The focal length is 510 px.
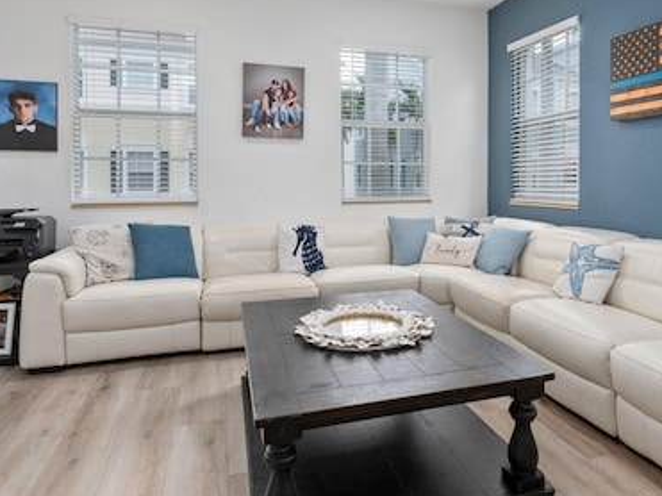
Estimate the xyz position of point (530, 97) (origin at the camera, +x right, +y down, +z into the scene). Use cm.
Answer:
(177, -133, 419)

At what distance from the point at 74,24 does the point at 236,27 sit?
120 centimetres

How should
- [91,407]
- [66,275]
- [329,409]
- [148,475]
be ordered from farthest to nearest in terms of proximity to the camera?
[66,275], [91,407], [148,475], [329,409]

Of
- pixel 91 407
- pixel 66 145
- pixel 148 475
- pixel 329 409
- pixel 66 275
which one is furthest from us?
pixel 66 145

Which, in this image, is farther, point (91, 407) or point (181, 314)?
point (181, 314)

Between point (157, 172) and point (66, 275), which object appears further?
point (157, 172)

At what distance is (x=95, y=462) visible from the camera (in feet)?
7.57

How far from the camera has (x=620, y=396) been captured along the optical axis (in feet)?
7.00

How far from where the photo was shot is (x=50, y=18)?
12.7 feet

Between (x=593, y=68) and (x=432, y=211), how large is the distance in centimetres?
196

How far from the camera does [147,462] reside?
7.49 ft

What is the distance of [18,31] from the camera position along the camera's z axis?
152 inches

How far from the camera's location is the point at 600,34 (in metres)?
3.28

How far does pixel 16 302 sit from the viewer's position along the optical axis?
356cm

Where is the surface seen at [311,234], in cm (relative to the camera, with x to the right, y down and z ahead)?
(-14, -12, 414)

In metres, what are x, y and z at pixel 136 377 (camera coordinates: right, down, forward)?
(-1.14, 0.75, 3.26)

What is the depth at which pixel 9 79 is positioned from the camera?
3.88 m

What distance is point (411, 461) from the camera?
82.5 inches

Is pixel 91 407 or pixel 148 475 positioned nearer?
pixel 148 475

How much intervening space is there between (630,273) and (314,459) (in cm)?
195

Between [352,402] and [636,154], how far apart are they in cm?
267

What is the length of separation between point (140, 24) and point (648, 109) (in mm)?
3769

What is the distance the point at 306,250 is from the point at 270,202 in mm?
640
